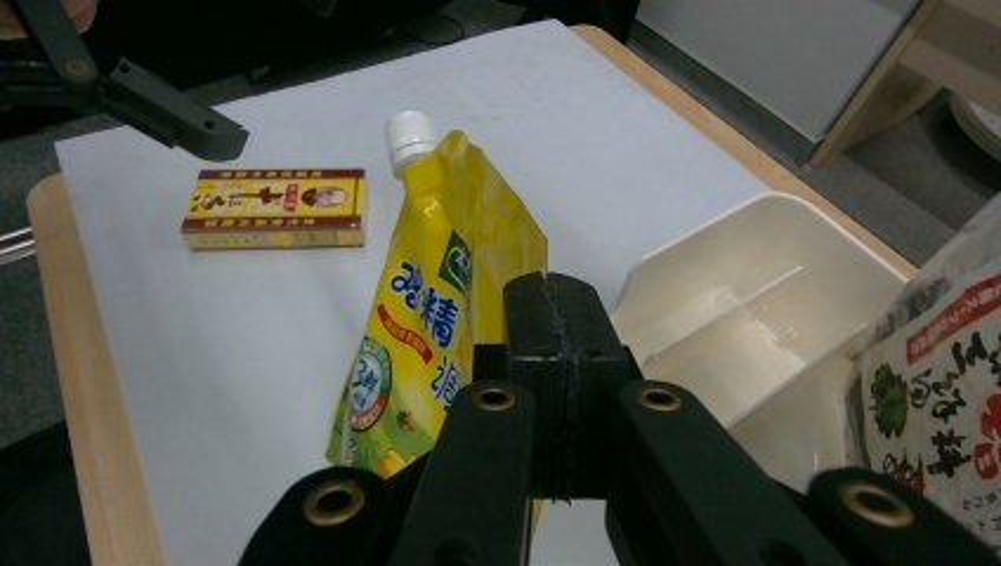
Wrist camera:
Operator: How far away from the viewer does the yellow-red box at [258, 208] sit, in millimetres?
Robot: 358 millimetres or so.
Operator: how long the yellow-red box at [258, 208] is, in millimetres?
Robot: It comes to about 120 millimetres.
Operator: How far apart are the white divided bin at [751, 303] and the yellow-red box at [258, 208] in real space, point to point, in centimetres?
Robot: Just about 33.0 centimetres.
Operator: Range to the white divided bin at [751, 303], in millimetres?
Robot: Roughly 303 millimetres.
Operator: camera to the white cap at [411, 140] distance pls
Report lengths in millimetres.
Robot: Around 196 millimetres.
